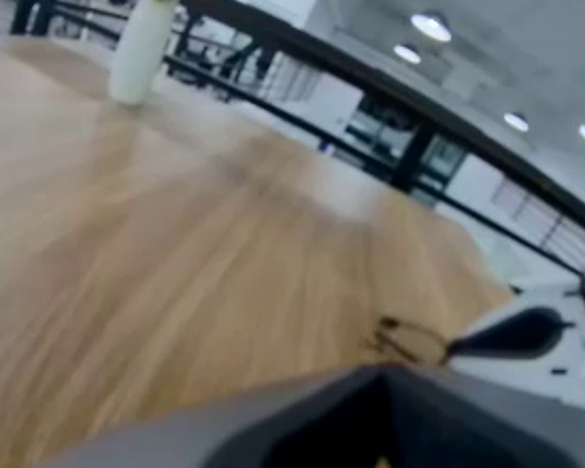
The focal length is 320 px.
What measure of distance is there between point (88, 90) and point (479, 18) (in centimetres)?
515.7

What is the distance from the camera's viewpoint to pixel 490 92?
4923 mm

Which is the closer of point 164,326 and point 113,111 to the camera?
point 164,326

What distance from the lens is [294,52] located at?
2.608 ft

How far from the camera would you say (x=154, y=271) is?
243 millimetres

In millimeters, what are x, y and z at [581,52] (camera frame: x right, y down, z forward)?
(3696, -2427, 2702)

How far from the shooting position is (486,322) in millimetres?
209

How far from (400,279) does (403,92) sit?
606 mm

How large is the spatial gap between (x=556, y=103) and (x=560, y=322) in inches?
252.05

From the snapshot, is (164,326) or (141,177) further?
(141,177)

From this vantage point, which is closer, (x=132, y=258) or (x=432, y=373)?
(x=432, y=373)

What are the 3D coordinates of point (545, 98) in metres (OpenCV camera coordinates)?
(4.417, -2.426, 4.232)

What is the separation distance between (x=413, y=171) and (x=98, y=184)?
78.5 centimetres

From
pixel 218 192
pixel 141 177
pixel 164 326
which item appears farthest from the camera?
pixel 218 192

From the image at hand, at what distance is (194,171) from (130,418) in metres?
0.312

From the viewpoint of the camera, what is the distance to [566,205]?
0.788 metres

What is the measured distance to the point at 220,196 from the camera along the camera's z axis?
14.97 inches

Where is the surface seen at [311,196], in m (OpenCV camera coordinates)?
(0.029, -0.058, 0.501)

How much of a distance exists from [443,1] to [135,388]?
17.744ft

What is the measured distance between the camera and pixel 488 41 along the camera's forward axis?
3935mm

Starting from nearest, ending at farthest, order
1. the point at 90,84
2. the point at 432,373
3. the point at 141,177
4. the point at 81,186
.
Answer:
the point at 432,373, the point at 81,186, the point at 141,177, the point at 90,84

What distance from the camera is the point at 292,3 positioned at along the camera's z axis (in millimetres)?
4108

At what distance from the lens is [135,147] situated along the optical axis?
0.394m
